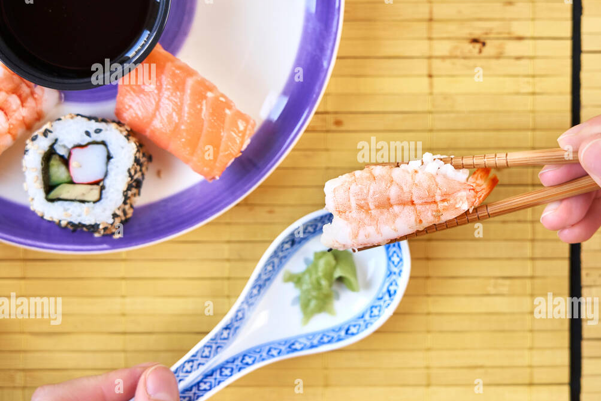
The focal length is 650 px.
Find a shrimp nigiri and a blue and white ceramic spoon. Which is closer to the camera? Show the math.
Shrimp nigiri: at (398, 199), depth ≈ 21.3 cm
Blue and white ceramic spoon: at (282, 315), depth ≈ 25.6 cm
Depths: 21.3 < 25.6
Closer: shrimp nigiri
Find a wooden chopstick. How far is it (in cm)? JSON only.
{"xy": [541, 196], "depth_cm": 22.4}
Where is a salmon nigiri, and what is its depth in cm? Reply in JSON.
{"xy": [184, 113], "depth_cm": 23.7}
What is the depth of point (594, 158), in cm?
20.8
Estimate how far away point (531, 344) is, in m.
0.263
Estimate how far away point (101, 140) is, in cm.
23.9
